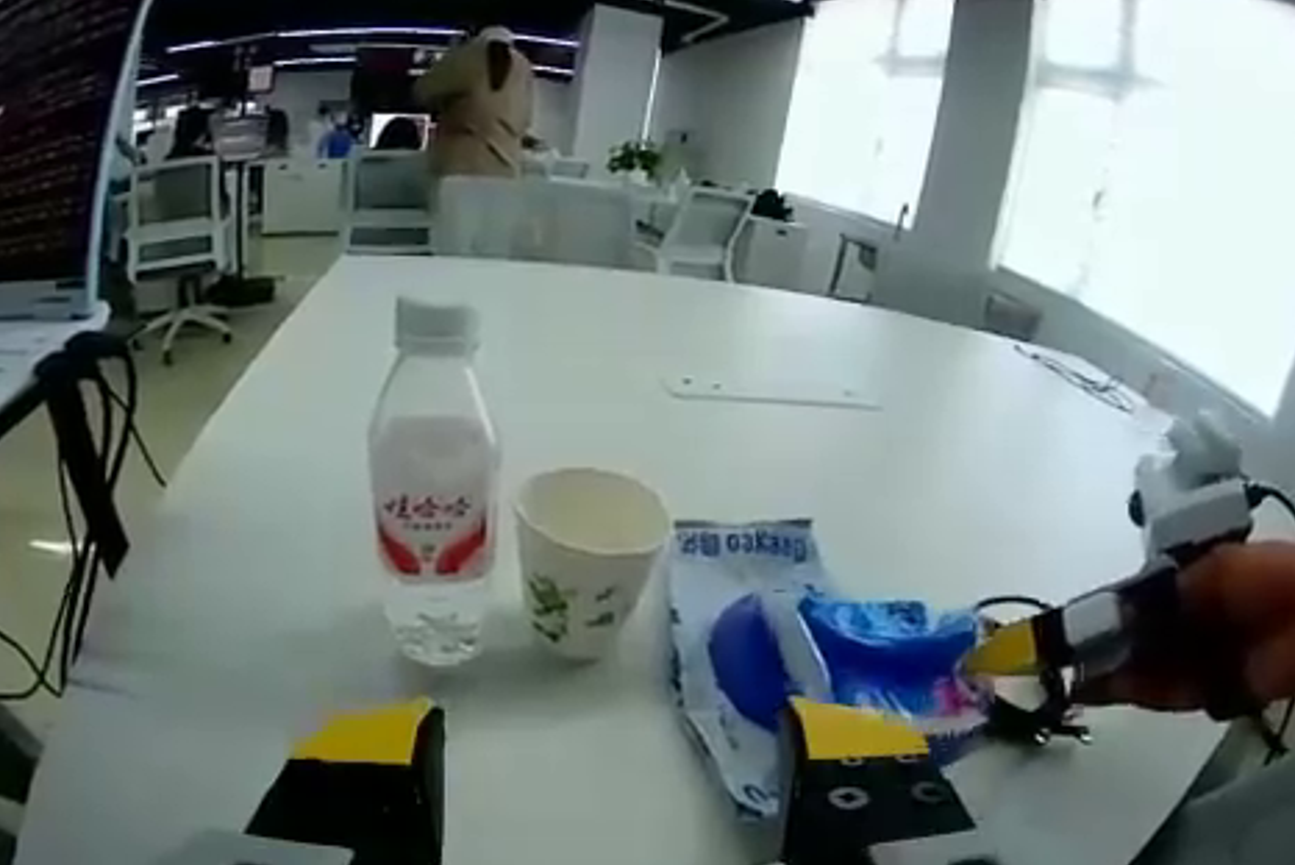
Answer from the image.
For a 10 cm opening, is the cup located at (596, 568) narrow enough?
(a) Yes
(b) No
a
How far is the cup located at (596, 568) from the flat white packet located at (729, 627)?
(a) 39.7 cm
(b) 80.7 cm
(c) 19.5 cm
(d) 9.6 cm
d
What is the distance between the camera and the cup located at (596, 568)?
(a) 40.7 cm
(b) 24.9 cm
b
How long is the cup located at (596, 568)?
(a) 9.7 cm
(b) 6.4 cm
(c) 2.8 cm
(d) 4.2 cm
a
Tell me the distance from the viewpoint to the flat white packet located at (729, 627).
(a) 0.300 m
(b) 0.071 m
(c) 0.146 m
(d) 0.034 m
a
